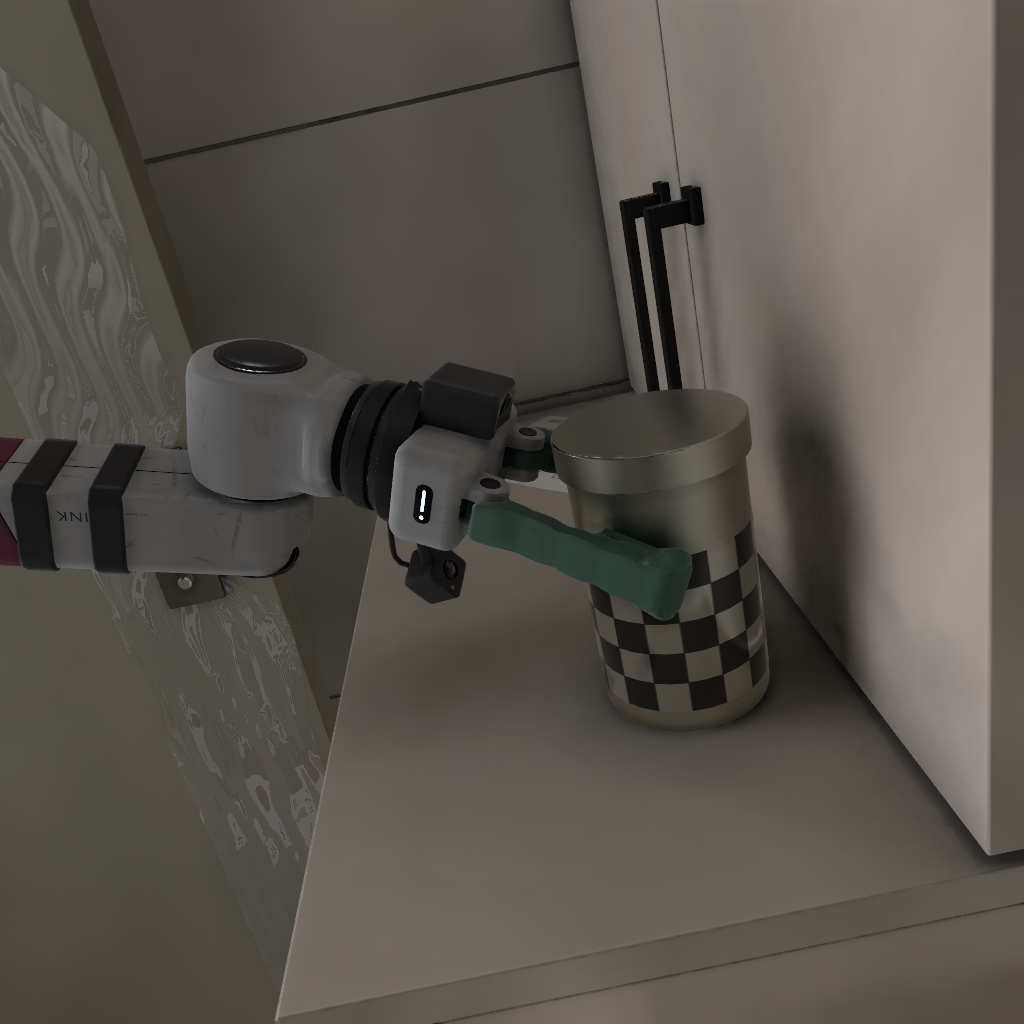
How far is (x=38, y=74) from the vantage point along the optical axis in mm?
626

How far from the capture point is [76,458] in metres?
0.447

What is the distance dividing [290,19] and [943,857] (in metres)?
0.793

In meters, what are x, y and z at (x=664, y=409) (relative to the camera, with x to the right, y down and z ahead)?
(0.068, -0.046, 0.394)

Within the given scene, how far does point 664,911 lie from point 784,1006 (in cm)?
5.9

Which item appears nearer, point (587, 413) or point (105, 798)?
point (587, 413)

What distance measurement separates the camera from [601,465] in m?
0.356

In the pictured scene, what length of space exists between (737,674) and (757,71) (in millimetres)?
255

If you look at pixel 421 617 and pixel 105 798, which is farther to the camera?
pixel 105 798

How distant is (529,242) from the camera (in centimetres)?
84.9

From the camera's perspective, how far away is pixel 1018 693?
0.275m

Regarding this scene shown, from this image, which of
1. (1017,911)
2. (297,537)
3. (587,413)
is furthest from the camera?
(297,537)

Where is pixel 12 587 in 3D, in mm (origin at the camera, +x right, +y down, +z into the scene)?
(-440, 66, 775)

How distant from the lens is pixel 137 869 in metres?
0.902

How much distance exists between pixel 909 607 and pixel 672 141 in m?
0.324

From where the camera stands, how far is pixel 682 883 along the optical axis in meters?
0.326

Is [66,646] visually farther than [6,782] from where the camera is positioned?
No

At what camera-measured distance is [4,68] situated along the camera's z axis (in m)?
0.624

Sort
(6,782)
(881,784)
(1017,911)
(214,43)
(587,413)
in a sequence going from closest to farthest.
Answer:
(1017,911) → (881,784) → (587,413) → (214,43) → (6,782)

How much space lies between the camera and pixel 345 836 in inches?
15.23

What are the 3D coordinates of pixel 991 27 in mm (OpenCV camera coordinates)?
(111, -112, 204)

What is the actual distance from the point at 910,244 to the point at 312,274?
2.228 ft

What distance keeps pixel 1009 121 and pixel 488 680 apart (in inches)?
13.73
